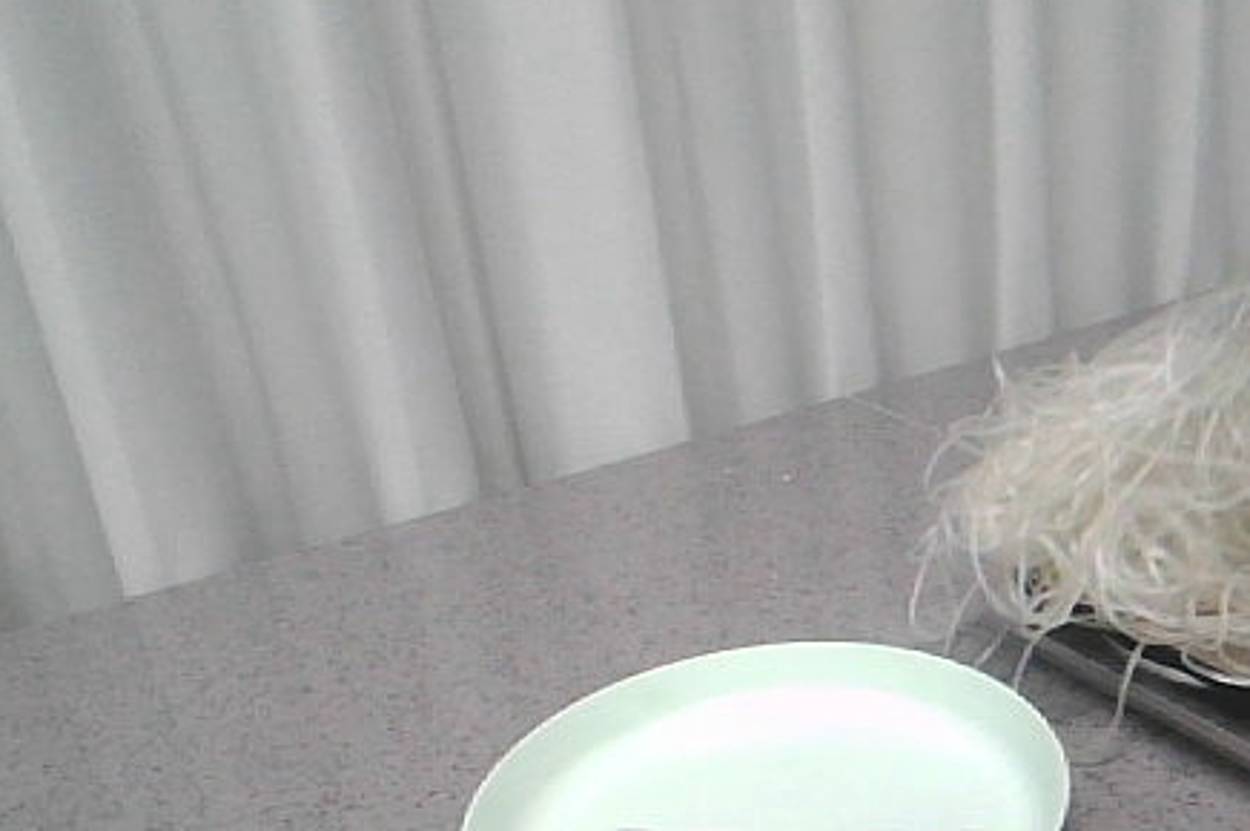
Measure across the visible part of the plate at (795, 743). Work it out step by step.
Real size ≈ 18.6 cm
Edges: (469, 813), (1068, 793)
Size in pixels = √((1068 - 469)² + (813 - 793)²) = 599 px
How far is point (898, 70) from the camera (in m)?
0.828
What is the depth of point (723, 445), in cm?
80.1
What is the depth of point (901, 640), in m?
0.554
